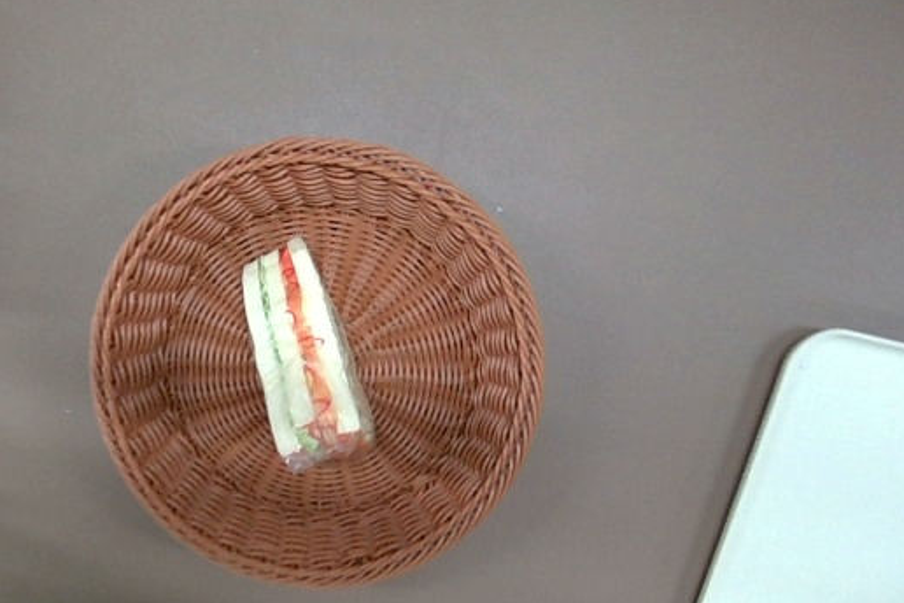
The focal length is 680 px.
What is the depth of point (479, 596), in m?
0.527
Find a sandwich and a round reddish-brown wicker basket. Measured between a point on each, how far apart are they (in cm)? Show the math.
Sandwich: pixel (300, 360), depth ≈ 38.8 cm
Round reddish-brown wicker basket: pixel (176, 451), depth ≈ 48.3 cm
Offset in the image plane ≈ 11.2 cm
Depth offset = 48.3 − 38.8 = 9.5 cm
Straight-line distance = √(offset in the image plane² + depth offset²) = √(11.2² + 9.5²) = 14.7 cm
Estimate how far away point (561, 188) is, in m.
0.464
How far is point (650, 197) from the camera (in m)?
0.465
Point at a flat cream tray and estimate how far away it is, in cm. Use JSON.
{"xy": [822, 537], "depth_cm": 51.1}
